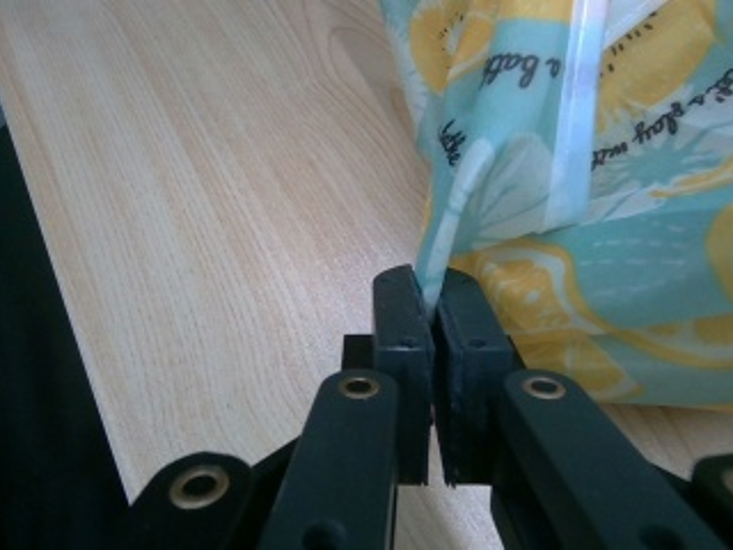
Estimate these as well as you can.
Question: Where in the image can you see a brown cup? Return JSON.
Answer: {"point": null}

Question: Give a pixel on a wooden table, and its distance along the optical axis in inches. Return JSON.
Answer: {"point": [211, 195], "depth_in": 6.6}

